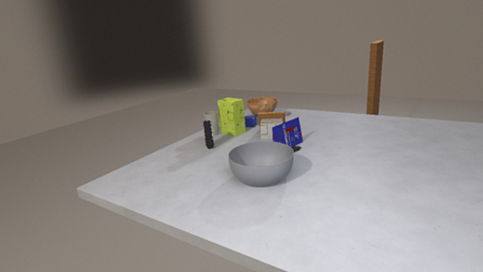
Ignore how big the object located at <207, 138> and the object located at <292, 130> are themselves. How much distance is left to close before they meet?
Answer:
About 0.20 m
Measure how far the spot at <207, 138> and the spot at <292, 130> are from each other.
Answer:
About 0.27 m
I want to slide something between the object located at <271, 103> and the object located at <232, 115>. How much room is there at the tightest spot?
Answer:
About 0.15 m
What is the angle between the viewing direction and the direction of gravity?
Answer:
About 71°
